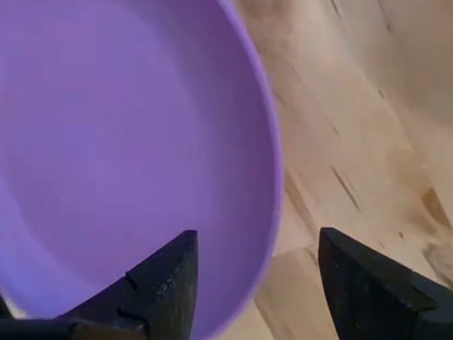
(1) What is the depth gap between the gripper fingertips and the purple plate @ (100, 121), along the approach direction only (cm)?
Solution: ~8 cm
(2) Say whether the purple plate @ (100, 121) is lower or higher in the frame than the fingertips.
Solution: higher
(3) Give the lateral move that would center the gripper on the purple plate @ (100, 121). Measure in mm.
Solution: left 71 mm
